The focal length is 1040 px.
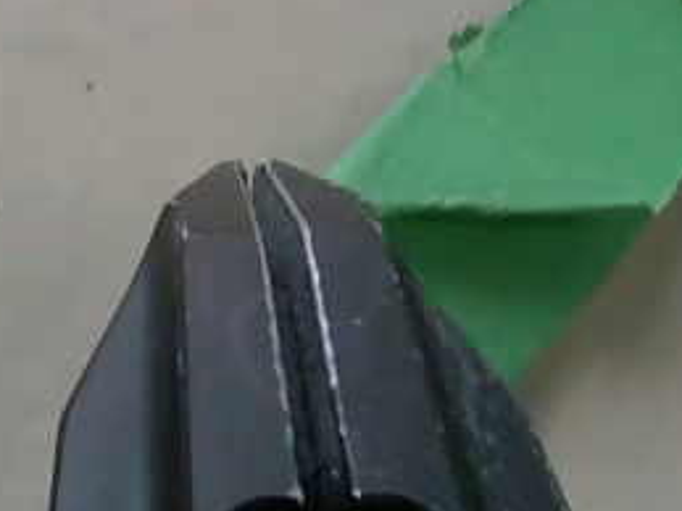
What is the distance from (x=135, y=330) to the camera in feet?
0.23

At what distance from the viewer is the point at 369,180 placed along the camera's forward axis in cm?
14.1

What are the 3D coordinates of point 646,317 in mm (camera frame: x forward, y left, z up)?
(151, -41, -8)

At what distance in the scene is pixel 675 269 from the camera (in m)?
0.16

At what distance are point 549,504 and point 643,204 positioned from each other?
0.10 m

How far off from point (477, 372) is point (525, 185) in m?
0.08

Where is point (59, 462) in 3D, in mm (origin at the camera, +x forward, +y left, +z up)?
(66, 18, -13)

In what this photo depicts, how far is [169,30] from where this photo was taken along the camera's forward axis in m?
0.14

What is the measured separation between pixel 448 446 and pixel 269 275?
17 millimetres

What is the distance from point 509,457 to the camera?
67mm

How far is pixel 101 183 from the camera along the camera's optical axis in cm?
13.1

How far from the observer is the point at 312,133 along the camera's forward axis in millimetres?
143

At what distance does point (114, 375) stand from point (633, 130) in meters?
0.11

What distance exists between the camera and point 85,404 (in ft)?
0.23

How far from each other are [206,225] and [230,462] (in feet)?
0.07

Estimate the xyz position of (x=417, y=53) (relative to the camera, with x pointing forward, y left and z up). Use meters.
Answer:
(0.154, -0.011, 0.030)

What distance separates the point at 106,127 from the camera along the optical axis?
0.442 feet
